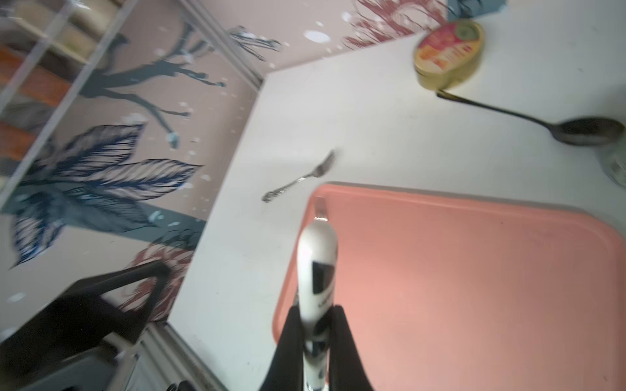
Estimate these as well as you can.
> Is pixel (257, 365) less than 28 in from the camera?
yes
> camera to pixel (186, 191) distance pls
~24.0 in
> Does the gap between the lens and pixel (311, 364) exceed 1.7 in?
yes
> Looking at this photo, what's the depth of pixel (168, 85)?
~21.6 in
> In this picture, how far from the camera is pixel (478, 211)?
~11.2 in
